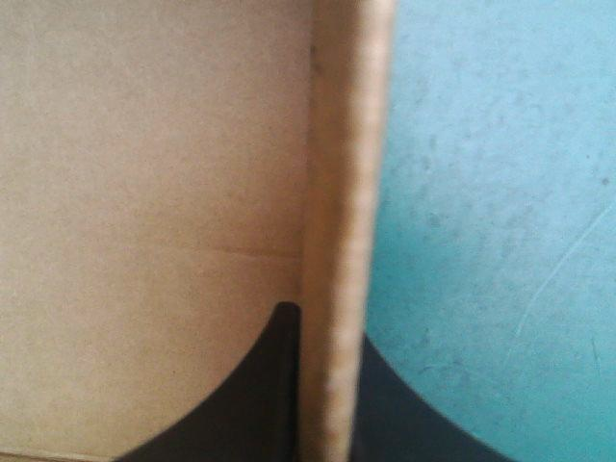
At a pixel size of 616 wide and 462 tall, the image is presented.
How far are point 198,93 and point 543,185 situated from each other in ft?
0.34

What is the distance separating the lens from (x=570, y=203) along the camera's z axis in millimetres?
141

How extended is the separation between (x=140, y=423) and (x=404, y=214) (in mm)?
114

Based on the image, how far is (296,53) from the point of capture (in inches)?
5.49

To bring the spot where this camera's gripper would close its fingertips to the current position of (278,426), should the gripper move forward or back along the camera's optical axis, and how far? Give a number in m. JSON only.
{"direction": "back", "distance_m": 0.055}

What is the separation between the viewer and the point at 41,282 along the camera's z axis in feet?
0.50

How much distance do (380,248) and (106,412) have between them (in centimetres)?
10.8

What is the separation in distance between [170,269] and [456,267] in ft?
0.29

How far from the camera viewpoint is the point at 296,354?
9.2 cm

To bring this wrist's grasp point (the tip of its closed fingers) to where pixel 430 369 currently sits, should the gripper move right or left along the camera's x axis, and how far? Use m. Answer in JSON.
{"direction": "right", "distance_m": 0.038}

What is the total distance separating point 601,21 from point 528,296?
8.1 cm

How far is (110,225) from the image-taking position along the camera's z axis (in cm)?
15.0

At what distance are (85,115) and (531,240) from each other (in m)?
0.14

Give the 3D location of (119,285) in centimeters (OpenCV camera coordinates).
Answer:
(-6.0, 2.4, 15.3)

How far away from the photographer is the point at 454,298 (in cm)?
14.8

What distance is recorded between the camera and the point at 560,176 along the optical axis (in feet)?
0.46

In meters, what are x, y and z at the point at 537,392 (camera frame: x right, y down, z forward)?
(0.073, 0.058, 0.151)

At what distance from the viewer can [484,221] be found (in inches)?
5.66

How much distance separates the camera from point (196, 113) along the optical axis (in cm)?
14.3

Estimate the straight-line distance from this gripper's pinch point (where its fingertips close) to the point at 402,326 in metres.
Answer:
0.04

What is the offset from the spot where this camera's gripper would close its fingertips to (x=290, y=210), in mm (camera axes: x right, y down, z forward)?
(-7, -32, 27)

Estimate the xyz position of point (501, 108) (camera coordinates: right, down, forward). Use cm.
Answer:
(5.6, -2.9, 13.8)
